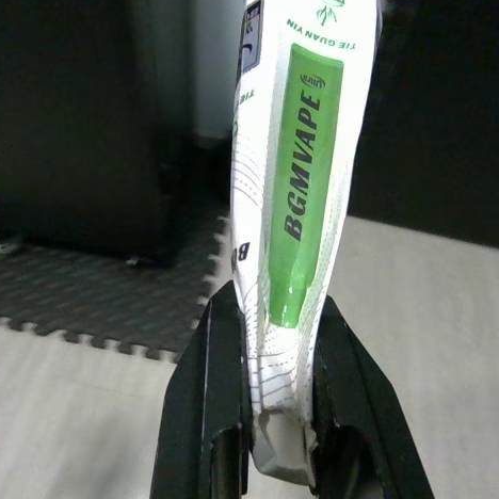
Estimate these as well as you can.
**Question:** How long is the green label located at x=315, y=75 in actual size?
**Answer:** 5.3 centimeters

